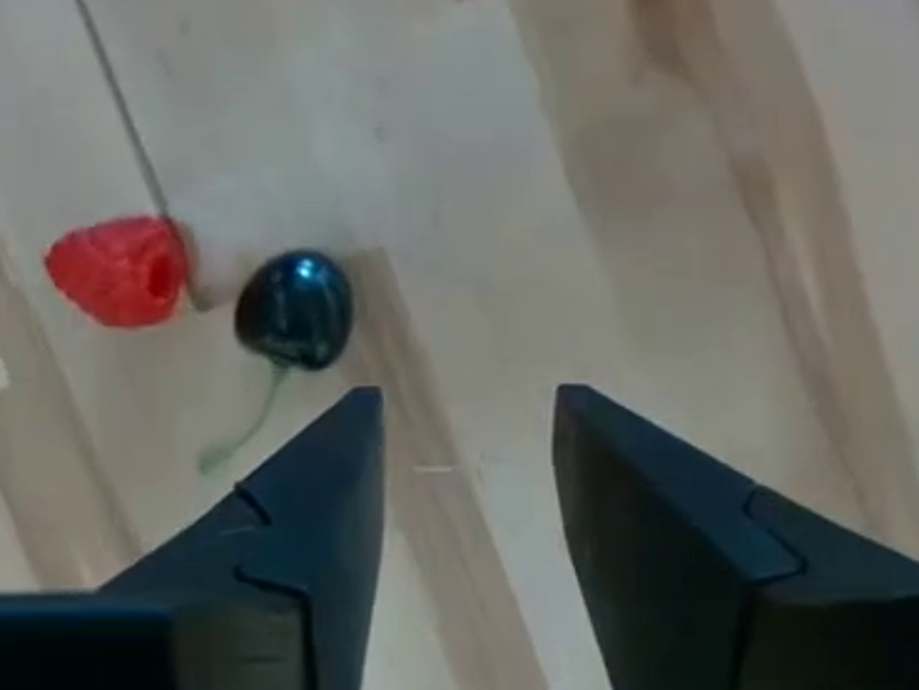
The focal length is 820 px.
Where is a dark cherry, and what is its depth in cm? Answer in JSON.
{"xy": [295, 307], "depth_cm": 16.2}
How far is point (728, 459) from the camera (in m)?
0.186
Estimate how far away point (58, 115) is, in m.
0.173
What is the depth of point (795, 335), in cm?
18.4
